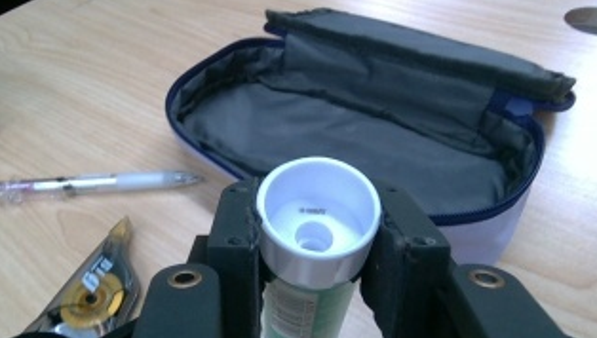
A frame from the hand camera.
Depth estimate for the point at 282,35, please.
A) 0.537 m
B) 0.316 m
B

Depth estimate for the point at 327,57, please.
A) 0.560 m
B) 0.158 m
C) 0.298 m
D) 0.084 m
C

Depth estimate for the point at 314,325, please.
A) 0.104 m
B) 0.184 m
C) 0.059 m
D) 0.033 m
A

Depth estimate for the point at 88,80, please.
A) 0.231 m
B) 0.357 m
B

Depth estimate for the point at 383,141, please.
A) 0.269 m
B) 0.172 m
A

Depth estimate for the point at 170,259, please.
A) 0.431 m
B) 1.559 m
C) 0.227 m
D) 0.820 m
C

